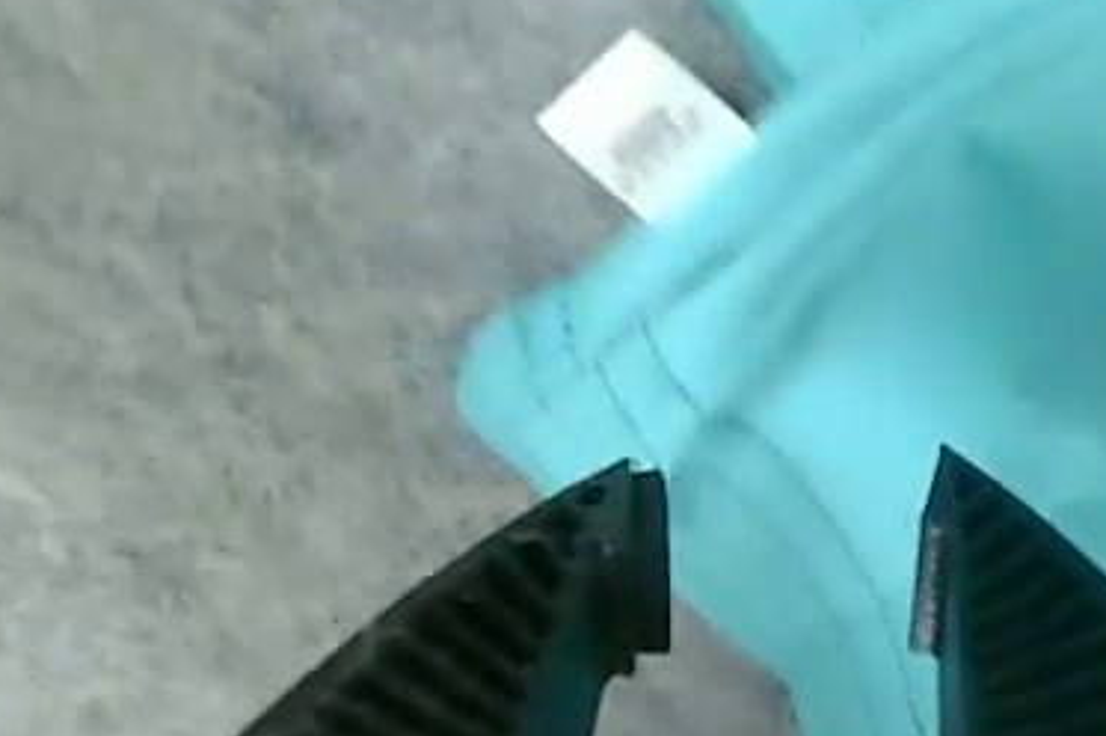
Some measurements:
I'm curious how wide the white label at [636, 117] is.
Approximately 18mm
